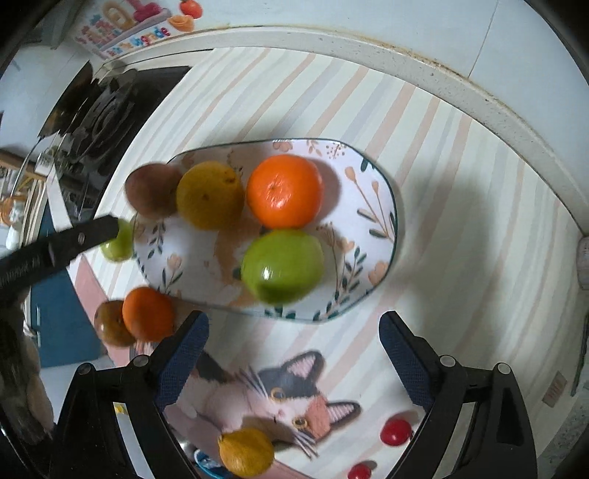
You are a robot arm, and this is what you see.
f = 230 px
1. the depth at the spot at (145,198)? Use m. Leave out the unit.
0.177
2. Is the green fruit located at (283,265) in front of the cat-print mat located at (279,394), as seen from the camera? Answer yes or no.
yes
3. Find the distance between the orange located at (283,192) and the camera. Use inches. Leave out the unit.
6.2
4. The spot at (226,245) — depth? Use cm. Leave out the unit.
21.4
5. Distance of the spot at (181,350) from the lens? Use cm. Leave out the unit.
7.9
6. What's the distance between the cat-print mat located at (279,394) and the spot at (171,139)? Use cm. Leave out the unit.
35.1
